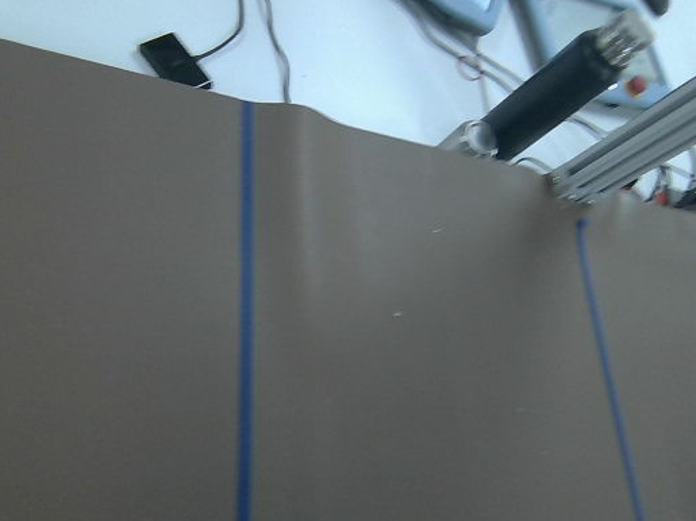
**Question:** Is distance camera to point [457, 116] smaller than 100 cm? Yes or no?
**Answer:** yes

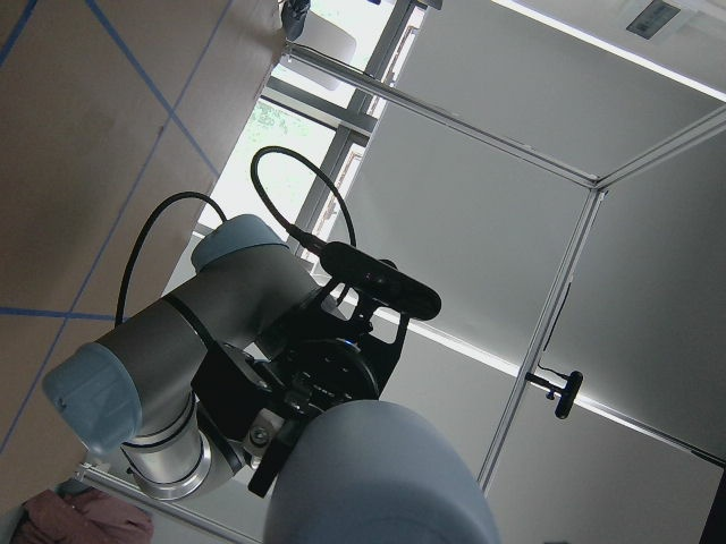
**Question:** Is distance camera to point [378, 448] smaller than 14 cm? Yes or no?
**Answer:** no

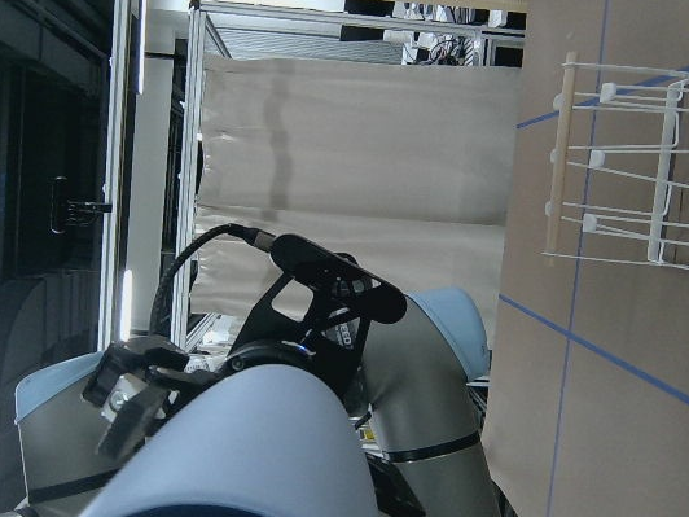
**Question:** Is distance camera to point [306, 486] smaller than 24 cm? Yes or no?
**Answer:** yes

